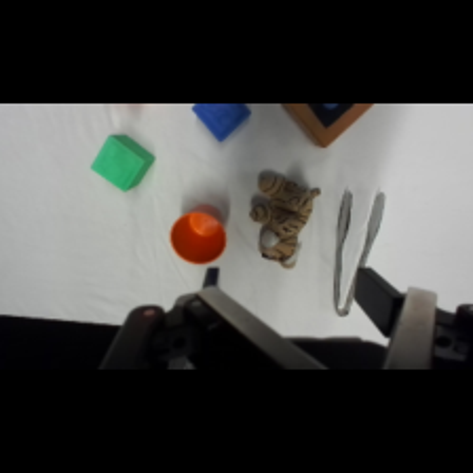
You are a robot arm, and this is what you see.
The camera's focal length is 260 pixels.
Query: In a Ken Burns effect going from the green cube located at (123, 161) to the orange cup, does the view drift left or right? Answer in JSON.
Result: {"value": "right"}
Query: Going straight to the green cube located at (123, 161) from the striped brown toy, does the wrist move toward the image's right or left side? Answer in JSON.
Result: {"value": "left"}
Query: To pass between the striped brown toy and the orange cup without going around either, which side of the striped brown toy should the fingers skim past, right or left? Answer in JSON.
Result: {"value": "left"}
